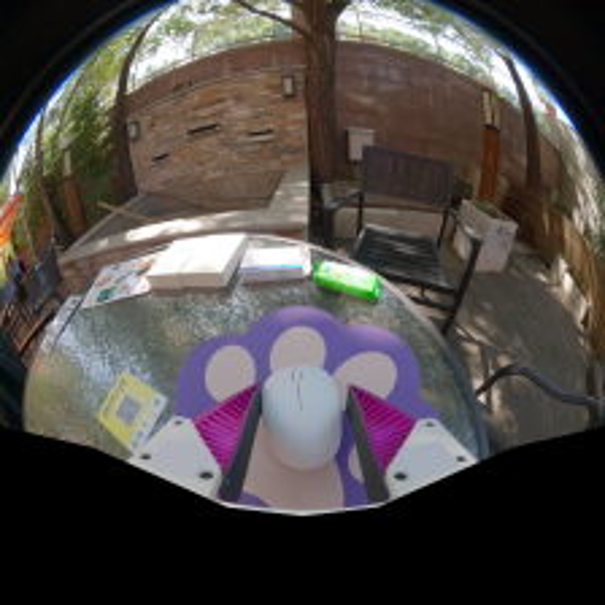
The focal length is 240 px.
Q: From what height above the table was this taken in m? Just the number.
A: 0.208
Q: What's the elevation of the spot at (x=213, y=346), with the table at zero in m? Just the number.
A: 0.000
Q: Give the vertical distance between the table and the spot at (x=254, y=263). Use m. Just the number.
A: 0.018
